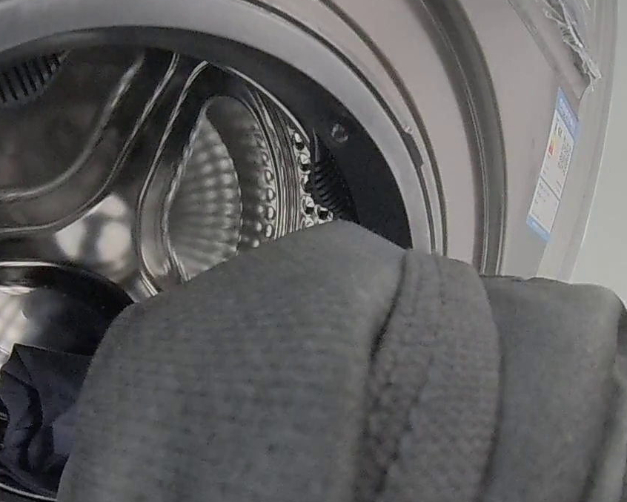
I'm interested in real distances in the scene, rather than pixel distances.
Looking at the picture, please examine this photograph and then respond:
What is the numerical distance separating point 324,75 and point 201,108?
0.31m

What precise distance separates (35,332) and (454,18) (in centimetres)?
46.0

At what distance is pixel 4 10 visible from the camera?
7.6cm

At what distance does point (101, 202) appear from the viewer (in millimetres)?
351

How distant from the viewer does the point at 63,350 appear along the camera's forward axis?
1.188 ft

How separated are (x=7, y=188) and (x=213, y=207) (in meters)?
0.23

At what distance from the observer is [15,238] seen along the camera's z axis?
316mm

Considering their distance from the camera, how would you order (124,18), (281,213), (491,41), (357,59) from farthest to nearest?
(281,213), (491,41), (357,59), (124,18)

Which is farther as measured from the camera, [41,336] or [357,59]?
[41,336]

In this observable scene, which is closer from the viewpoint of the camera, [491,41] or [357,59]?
[357,59]

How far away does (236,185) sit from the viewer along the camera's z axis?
1.566ft

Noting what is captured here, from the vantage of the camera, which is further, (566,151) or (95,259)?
(95,259)

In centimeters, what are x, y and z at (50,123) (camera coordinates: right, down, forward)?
(-25.6, -13.0, 31.4)

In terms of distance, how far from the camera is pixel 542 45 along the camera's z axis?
24.0 cm

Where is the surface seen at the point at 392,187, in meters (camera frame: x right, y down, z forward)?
(0.040, -0.031, 0.192)

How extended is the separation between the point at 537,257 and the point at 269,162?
334 millimetres

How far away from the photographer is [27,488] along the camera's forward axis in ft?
0.59

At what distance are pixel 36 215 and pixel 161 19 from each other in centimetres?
31.4

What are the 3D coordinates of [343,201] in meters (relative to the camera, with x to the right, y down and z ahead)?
(0.019, -0.030, 0.236)

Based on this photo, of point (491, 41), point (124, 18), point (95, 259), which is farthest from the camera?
point (95, 259)

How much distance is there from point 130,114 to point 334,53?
0.30m

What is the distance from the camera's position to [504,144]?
23.5 cm

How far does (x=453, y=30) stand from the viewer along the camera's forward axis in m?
0.18
